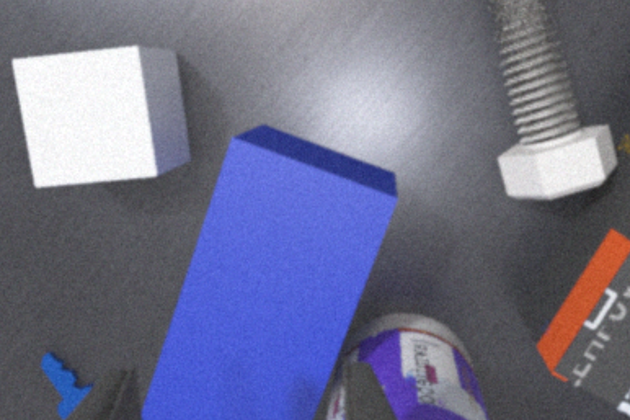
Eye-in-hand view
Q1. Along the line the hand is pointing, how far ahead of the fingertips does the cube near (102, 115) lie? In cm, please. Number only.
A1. 8.6

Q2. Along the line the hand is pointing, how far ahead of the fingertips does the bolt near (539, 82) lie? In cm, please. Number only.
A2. 9.0

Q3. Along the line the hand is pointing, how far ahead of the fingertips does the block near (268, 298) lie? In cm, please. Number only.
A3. 5.8

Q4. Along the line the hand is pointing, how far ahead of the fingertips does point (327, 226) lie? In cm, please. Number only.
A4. 6.1

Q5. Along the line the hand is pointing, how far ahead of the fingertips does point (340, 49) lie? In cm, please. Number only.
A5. 12.1

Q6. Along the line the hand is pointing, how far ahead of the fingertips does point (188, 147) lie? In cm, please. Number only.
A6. 11.8

